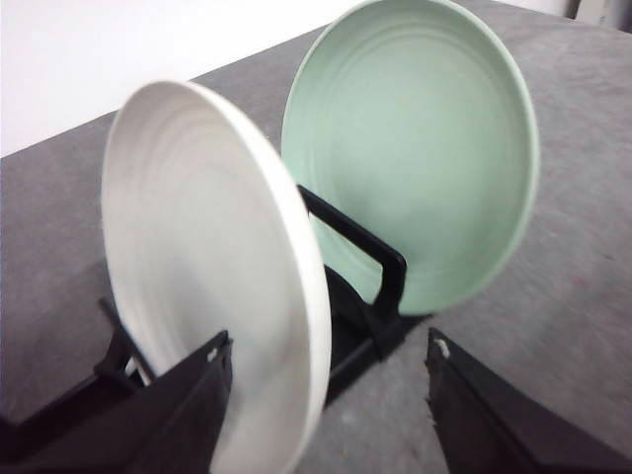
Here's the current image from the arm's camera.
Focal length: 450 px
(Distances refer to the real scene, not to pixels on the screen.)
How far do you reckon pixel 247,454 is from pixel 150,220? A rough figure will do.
It's about 145 mm.
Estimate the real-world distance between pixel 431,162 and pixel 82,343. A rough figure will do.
I'd say 282 mm.
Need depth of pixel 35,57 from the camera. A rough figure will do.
The camera is 490 mm from pixel 35,57.
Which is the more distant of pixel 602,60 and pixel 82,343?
Pixel 602,60.
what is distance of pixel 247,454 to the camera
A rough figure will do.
Depth: 228 mm.
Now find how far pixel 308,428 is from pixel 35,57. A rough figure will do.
It's about 515 mm.
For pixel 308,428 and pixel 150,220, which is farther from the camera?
Pixel 150,220 is further.
